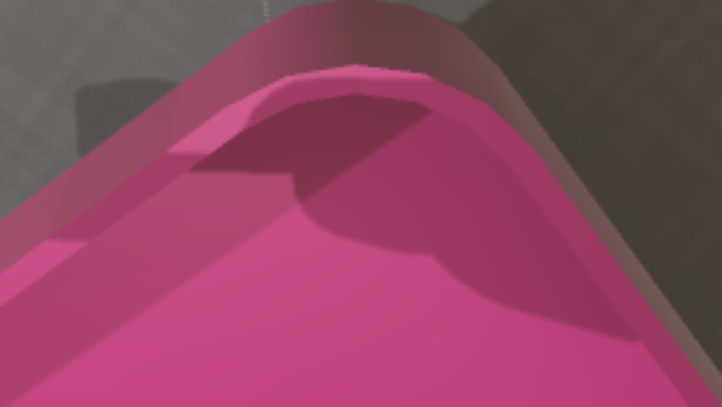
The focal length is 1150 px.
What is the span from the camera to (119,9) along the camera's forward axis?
226 millimetres

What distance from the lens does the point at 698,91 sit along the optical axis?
235 mm

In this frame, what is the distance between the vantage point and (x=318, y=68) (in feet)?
0.610

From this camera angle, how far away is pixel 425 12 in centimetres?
22.8

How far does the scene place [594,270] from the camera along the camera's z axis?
200 millimetres

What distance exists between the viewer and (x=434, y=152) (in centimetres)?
23.6
